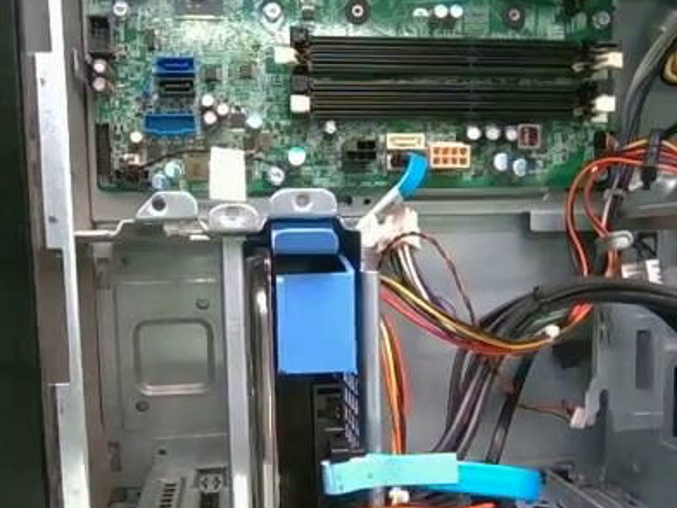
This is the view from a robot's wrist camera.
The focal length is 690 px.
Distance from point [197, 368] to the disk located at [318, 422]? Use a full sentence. Point [197, 368] lies at a distance from the disk located at [318, 422] of about 16.0 centimeters.
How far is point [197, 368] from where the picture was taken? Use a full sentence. The range from the camera to point [197, 368] is 33.4 centimeters.
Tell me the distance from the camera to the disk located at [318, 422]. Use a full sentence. From the viewpoint of this photo, the disk located at [318, 422] is 18.7 centimeters away.
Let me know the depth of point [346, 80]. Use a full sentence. The camera is separated from point [346, 80] by 32.3 centimeters.
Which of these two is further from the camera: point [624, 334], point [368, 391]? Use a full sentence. Comparing point [368, 391] and point [624, 334], the more distant object is point [624, 334].
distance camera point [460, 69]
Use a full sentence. Relative to the camera, point [460, 69] sits at a depth of 33.1 centimeters.
